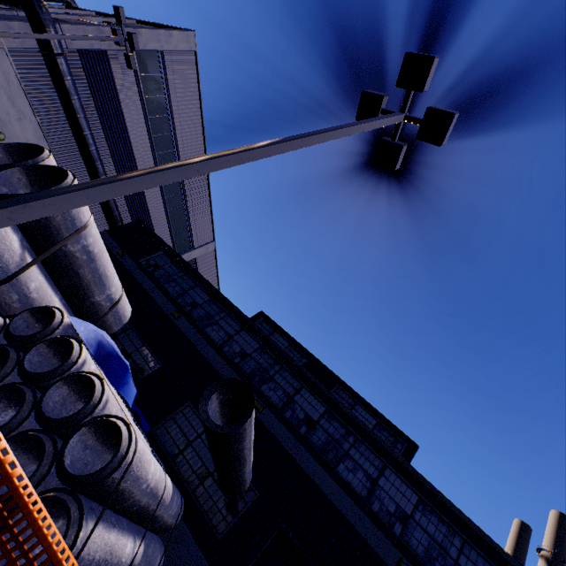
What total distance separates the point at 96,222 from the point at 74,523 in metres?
20.7

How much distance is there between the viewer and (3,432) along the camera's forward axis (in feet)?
14.7

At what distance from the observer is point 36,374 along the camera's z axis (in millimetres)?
5113

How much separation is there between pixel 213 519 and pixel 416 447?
940 centimetres

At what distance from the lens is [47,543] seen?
6.71 feet

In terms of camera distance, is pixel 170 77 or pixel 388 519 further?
pixel 170 77

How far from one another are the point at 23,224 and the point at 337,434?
1155 centimetres

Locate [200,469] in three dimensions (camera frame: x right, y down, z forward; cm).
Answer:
(-271, 611, 928)

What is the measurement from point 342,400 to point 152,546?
9.97 metres

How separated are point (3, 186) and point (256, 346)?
32.4ft

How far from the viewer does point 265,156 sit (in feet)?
14.6

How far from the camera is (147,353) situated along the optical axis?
39.9ft

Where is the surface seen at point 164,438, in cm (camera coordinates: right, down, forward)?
(-414, 540, 984)

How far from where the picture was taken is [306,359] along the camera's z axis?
16047mm

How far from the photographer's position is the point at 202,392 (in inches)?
432

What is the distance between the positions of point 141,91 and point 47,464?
67.7 ft

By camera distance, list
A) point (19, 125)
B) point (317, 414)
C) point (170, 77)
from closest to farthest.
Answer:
point (317, 414) < point (19, 125) < point (170, 77)

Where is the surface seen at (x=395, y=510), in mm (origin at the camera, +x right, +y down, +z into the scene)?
(3555, 7179, 8922)

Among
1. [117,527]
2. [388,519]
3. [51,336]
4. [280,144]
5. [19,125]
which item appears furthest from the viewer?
[19,125]

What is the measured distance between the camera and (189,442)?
386 inches

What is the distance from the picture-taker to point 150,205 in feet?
72.7

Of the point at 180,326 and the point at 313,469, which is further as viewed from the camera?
the point at 180,326

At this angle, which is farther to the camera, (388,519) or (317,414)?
(317,414)
